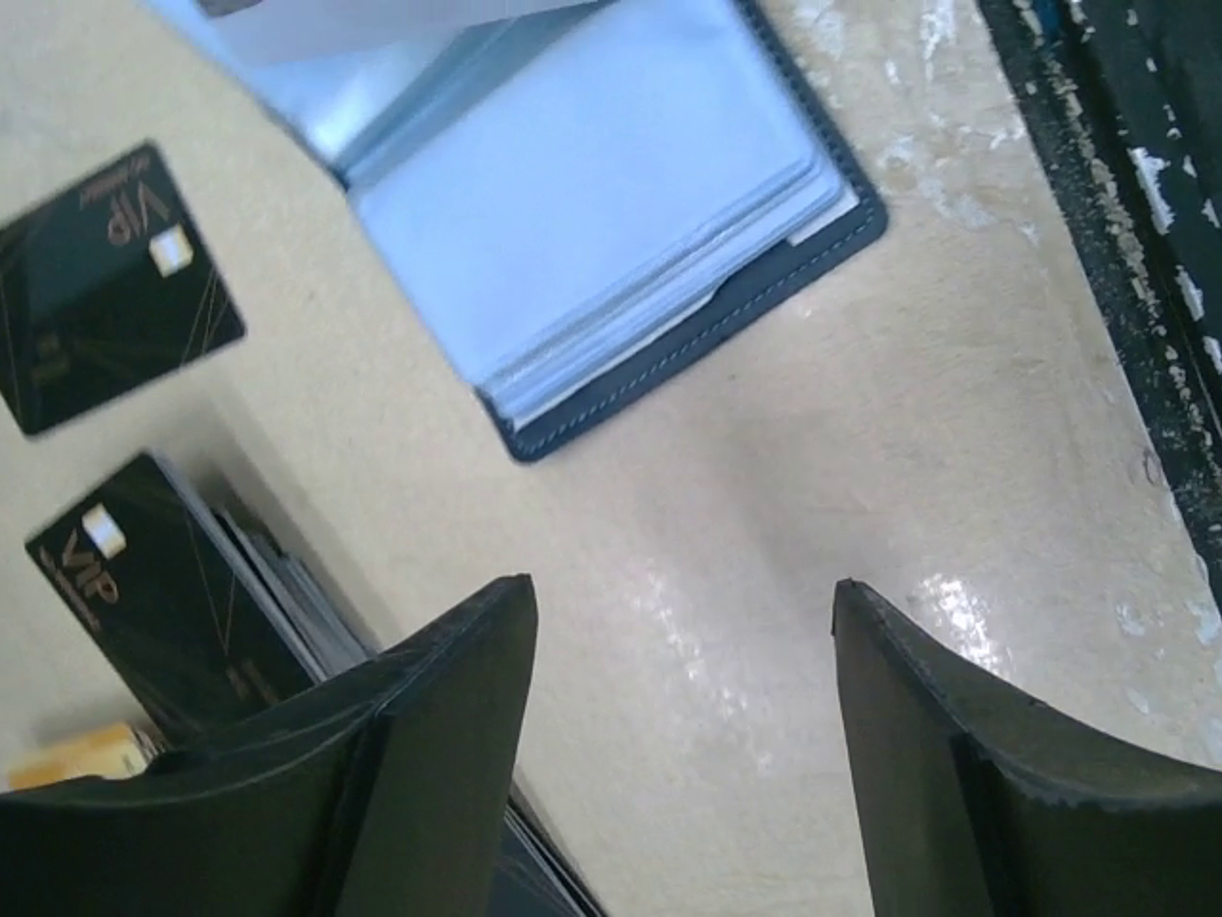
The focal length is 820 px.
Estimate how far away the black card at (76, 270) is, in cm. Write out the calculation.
Actual size: about 5.2 cm
Edge pixels: (44, 205), (134, 387)
Apparent size = sqrt((134 - 44)^2 + (387 - 205)^2) = 203 px
Distance = focal length * actual size / apparent size = 820 * 5.2 / 203 = 21.0 cm
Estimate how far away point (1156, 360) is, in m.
0.176
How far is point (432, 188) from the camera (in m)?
0.183
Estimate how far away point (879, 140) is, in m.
0.176
